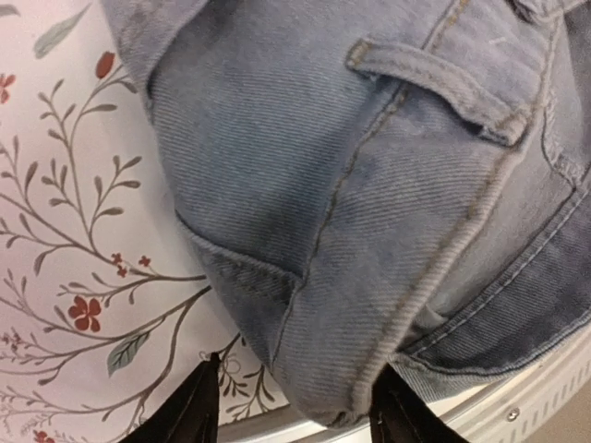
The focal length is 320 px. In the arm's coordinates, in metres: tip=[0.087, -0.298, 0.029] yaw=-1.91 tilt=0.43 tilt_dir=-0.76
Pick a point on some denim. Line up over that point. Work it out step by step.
Denim: pixel (376, 161)
Going straight down, the gripper lands at: (293, 376)
Gap right in the picture ≈ 0.020 m
Gap up in the picture ≈ 0.066 m
Picture right, in the arm's axes = (cos(yaw), sin(yaw)) = (cos(-1.91), sin(-1.91)) = (-0.333, -0.943)
Picture up, in the arm's axes = (-sin(yaw), cos(yaw)) = (0.943, -0.333)
Move = gap right × picture right + gap up × picture up = 0.020 × (-0.333, -0.943) + 0.066 × (0.943, -0.333) = (0.056, -0.041) m
Target = tip + move = (0.087, -0.298) + (0.056, -0.041) = (0.143, -0.339) m
Distance to move = √(0.056² + (-0.041)²) = 0.069 m
Lined up already (within 0.02 m)? 0.069 ≥ 0.02, so no
